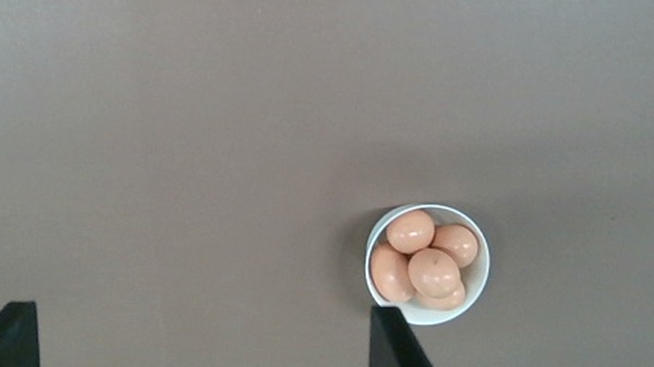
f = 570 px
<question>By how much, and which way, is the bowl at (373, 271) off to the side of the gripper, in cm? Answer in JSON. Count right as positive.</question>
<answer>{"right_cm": 13.7}</answer>
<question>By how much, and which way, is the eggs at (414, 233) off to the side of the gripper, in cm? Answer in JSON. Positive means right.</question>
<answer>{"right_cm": 17.1}</answer>
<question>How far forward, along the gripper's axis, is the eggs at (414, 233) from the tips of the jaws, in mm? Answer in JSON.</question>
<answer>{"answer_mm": 353}</answer>
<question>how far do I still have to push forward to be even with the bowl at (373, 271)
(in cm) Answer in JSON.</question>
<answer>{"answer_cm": 36.6}</answer>
